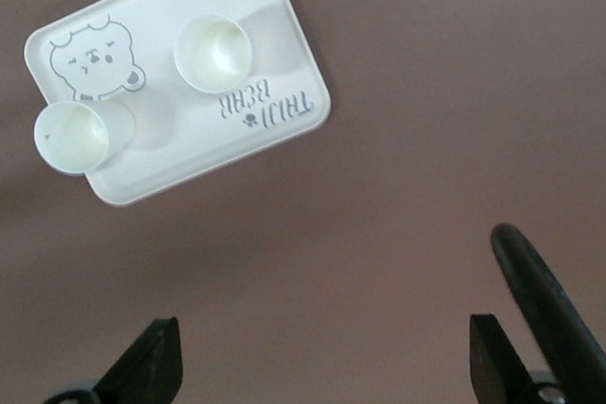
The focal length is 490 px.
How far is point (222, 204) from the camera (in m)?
0.589
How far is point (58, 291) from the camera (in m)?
0.624
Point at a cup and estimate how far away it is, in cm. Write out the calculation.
Position in the image: (79, 134)
Edges: (84, 101), (84, 172)
Size in pixels = 172 - 101 = 71 px
Real size ~ 7.4 cm
Distance = focal length * real size / size in pixels = 490 * 7.4 / 71 = 51.1 cm
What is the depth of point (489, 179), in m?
0.566
